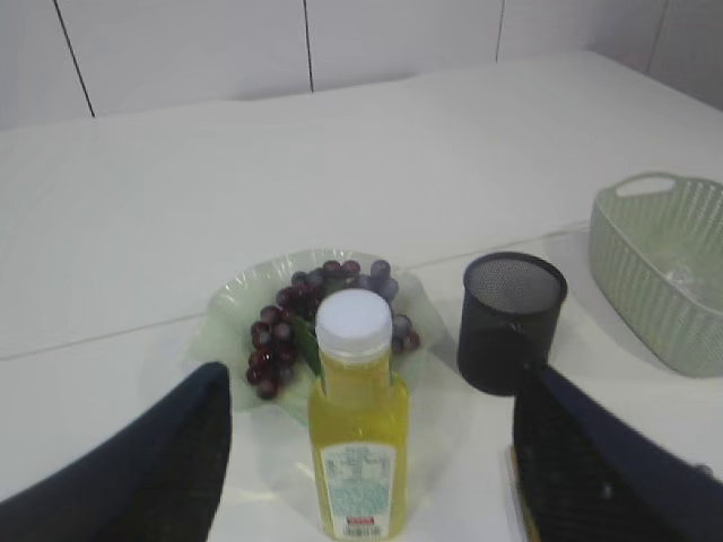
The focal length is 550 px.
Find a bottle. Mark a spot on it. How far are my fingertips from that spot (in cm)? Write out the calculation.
Where the fingertips would meet: at (372, 399), depth ≈ 12.0 cm
Bottle: at (357, 400), depth ≈ 30.2 cm
Forward = object depth - fingertip depth = 30.2 - 12.0 = 18.2 cm
Right of the fingertips ≈ -0.5 cm
Down from the fingertips ≈ 4.8 cm
Straight-line distance = √(forward² + right² + down²) = √(18.2² + (-0.5)² + 4.8²) = 18.8 cm
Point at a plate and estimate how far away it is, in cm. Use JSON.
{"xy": [221, 339], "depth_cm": 50.6}
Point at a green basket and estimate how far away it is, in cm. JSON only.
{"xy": [656, 242], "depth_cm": 63.2}
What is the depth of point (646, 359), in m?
0.516
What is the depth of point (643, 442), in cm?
8.6
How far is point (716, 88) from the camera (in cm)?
137.5
